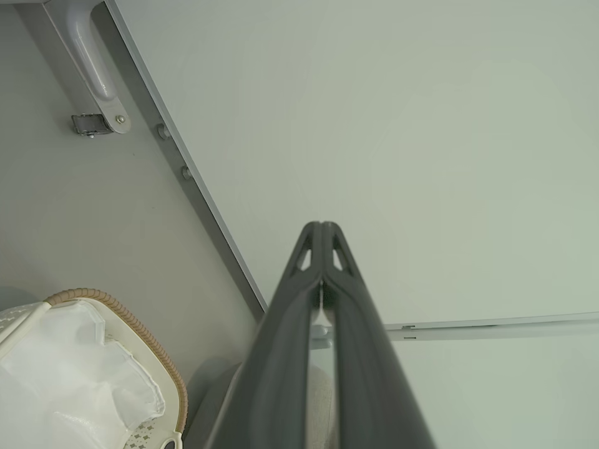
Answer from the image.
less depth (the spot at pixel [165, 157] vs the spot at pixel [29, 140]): the spot at pixel [29, 140]
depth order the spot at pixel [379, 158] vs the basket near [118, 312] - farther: the spot at pixel [379, 158]
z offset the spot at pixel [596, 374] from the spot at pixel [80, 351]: 16.7 in
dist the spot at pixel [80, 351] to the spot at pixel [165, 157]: 17.7 in
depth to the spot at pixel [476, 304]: 30.1 in
